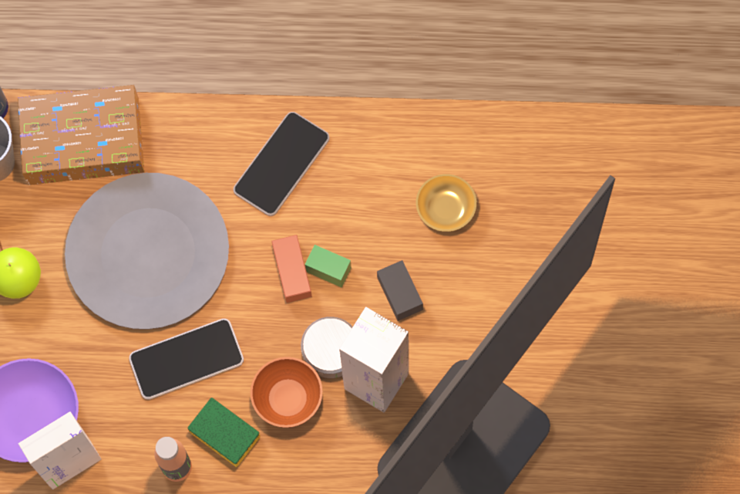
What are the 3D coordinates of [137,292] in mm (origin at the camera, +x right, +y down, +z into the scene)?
(-342, 68, 2935)

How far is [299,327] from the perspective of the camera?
2918mm

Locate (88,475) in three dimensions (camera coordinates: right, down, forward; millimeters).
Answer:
(-403, 326, 2855)

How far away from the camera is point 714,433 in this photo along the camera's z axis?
2.856 meters

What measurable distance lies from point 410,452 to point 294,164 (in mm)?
725

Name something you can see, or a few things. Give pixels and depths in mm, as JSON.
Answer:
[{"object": "bowl", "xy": [286, 391], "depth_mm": 2884}, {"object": "phone", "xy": [281, 164], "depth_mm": 2989}]

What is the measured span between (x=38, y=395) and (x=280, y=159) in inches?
19.69

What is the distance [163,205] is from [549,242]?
578 millimetres

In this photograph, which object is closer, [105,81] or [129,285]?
[129,285]

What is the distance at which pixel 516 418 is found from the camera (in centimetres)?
285.8

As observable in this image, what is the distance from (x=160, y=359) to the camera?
2898mm

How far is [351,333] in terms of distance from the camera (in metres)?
2.683

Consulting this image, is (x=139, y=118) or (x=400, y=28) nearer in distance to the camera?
(x=139, y=118)

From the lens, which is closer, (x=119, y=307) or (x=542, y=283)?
(x=542, y=283)

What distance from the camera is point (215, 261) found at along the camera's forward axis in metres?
2.938

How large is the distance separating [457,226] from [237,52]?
1.151 meters

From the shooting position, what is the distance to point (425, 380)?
2.889m

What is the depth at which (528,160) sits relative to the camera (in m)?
2.991
